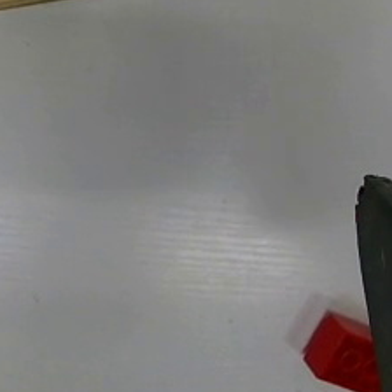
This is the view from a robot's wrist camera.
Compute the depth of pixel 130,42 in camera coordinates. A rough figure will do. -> Roughly 32cm.
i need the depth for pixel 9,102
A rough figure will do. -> Roughly 31cm.
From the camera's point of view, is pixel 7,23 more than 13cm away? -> Yes.
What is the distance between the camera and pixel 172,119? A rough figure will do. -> Roughly 33cm.
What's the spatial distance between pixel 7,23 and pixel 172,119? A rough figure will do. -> Roughly 9cm.
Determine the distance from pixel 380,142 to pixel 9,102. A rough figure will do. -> Roughly 20cm.
